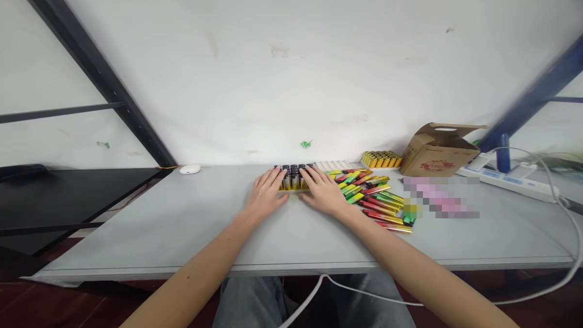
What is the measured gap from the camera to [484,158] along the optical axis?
1.554 ft

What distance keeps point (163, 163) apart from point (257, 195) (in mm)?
460

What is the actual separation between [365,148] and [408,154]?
0.432 ft

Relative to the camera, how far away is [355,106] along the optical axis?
0.451 meters

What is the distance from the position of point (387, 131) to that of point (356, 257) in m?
0.481

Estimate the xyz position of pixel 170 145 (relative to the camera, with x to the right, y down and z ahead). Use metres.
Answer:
(-0.430, -0.089, 0.557)

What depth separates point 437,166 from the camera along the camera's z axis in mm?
461

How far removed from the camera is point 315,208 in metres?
0.360

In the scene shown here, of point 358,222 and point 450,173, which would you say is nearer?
point 358,222

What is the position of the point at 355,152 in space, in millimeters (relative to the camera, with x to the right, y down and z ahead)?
(243, -57, 579)

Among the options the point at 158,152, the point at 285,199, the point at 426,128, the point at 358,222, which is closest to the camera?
the point at 358,222

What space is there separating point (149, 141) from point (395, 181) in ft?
2.642

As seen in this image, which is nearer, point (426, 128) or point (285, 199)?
point (285, 199)

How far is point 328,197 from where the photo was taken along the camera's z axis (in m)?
0.349

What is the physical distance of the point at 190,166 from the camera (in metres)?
0.556

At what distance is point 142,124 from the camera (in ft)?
1.548

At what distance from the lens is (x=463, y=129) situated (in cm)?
42.5

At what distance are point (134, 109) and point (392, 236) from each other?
0.744 meters

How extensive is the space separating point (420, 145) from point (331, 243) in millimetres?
426

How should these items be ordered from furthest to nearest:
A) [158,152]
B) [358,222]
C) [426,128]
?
[158,152], [426,128], [358,222]

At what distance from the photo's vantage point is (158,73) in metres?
0.406

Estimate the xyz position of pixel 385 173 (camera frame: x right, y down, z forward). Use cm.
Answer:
(32.0, 4.0, 52.3)
